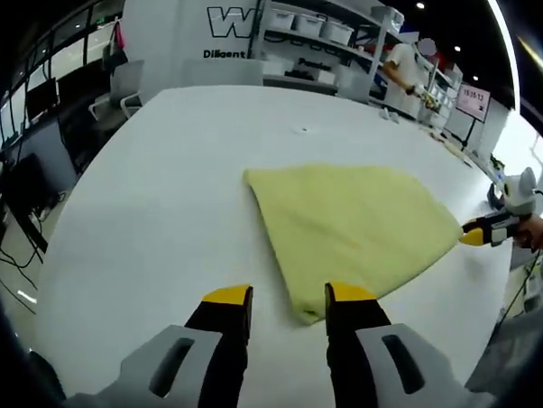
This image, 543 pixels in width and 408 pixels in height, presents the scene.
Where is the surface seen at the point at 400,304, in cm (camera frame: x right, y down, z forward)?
(13.5, 10.8, 14.7)

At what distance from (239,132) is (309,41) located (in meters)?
2.275

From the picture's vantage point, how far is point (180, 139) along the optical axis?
33.1 cm

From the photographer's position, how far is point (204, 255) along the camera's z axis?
0.172 meters

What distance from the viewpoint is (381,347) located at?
4.5cm

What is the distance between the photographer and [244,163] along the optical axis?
292mm

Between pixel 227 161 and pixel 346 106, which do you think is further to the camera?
pixel 346 106

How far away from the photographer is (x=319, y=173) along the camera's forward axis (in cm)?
29.3

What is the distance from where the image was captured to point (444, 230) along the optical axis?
9.40 inches

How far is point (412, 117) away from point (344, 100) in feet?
2.566

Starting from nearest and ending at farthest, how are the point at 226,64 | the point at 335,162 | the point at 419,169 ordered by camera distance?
1. the point at 335,162
2. the point at 419,169
3. the point at 226,64

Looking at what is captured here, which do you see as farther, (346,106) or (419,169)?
(346,106)

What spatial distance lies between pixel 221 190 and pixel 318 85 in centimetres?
219.3

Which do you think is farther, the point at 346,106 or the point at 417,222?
the point at 346,106

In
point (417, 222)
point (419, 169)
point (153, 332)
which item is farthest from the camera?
point (419, 169)

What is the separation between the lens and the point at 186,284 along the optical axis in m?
0.147

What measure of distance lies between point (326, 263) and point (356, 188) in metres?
0.152

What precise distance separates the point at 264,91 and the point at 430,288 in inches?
34.26

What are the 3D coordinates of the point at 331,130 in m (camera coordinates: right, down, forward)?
(0.159, -0.196, 0.468)

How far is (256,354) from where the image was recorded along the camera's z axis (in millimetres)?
113

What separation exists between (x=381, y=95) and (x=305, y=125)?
10.164 feet

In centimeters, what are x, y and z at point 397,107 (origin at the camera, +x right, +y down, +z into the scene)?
(97.7, -75.3, 112.1)

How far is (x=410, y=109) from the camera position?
1075 millimetres
